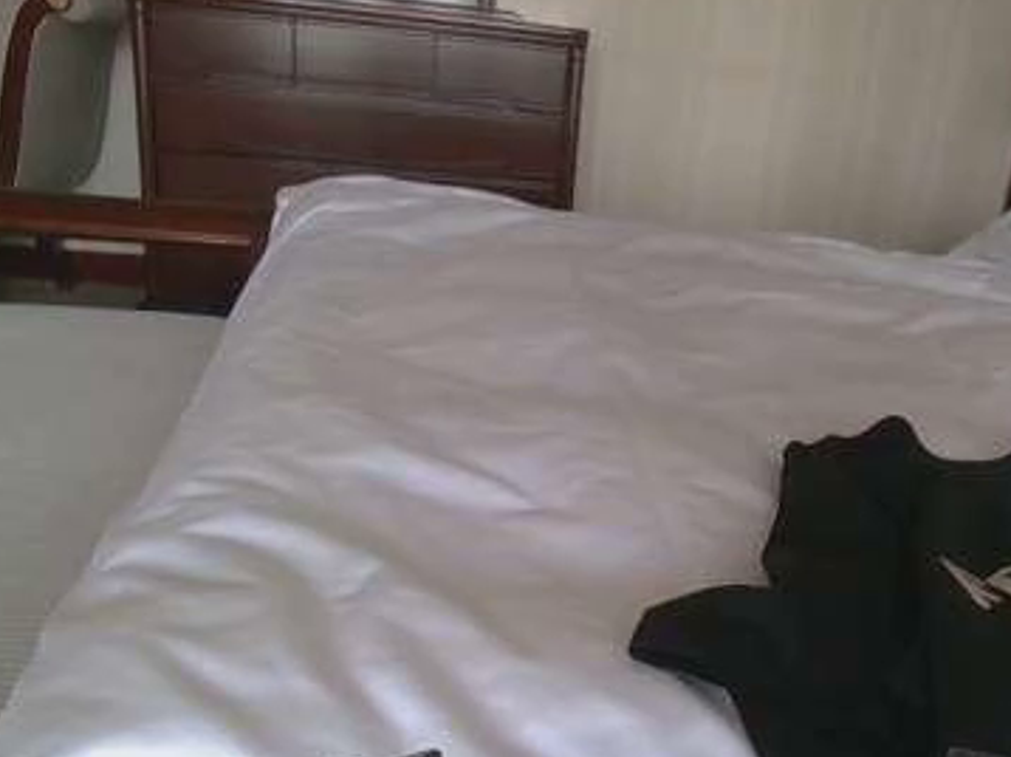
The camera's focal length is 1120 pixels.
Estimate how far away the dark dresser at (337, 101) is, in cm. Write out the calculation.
Actual size ≈ 113.4 cm
Edge pixels: (140, 87), (576, 120)
Apparent size = √((576 - 140)² + (120 - 87)²) = 437 px
Distance from the camera = focal length · actual size / apparent size = 1120 · 113.4 / 437 = 290.6 cm
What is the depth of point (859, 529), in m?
0.628
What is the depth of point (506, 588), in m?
0.548
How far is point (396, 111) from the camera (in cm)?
297.6
